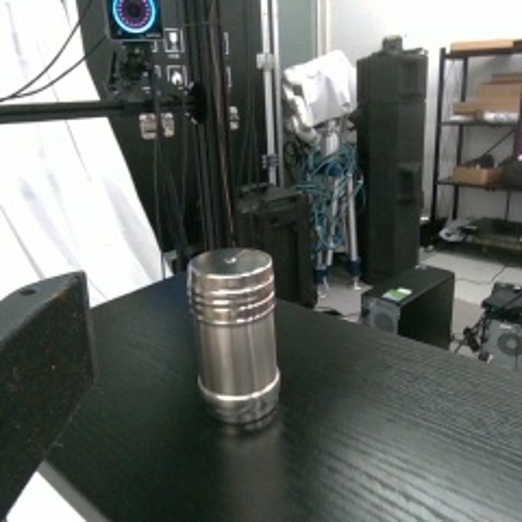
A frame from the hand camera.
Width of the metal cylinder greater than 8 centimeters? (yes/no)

no

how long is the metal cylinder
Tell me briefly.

close to 9 centimeters

